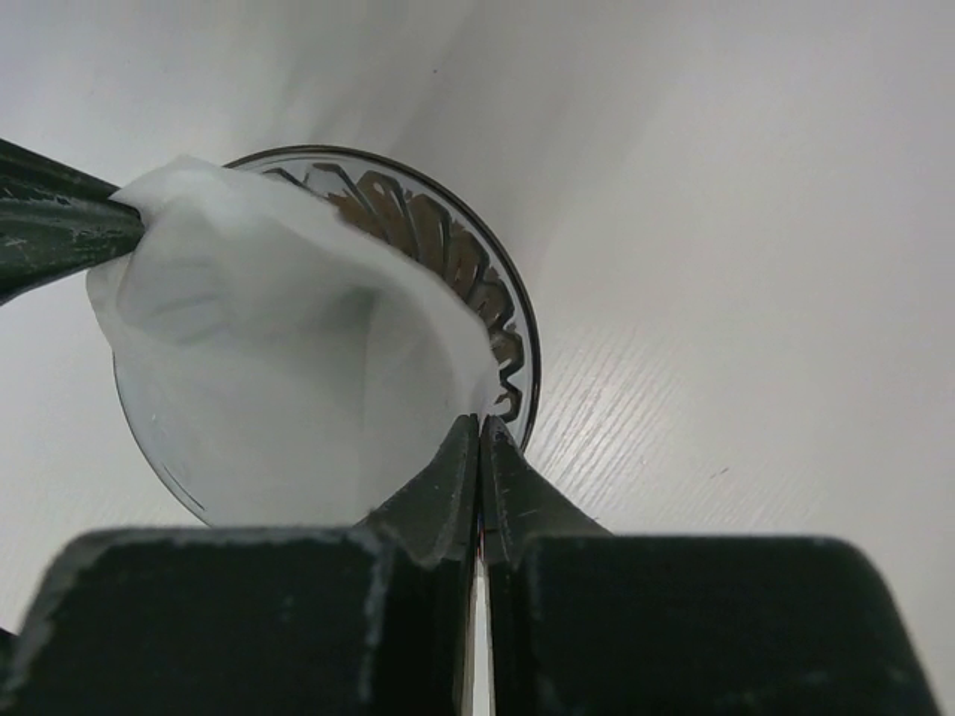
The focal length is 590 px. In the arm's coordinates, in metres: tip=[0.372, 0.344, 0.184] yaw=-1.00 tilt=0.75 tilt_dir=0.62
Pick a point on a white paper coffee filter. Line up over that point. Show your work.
White paper coffee filter: at (300, 366)
Going straight down, the gripper lands at: (496, 352)
Offset right in the picture ≈ -0.053 m
Offset up in the picture ≈ 0.013 m, after correcting for the viewing angle (in raw pixels, the point is below the landing spot)
Picture right, in the arm's axes = (cos(yaw), sin(yaw)) = (cos(-1.00), sin(-1.00)) = (0.540, -0.841)
Picture up, in the arm's axes = (-sin(yaw), cos(yaw)) = (0.841, 0.540)
Move = offset right × picture right + offset up × picture up = -0.053 × (0.540, -0.841) + 0.013 × (0.841, 0.540) = (-0.018, 0.052) m
New position = tip + move = (0.372, 0.344) + (-0.018, 0.052) = (0.354, 0.396) m
Distance to move = √((-0.018)² + 0.052²) = 0.055 m
Lined up before the move (within 0.02 m)? 0.055 ≥ 0.02, so no
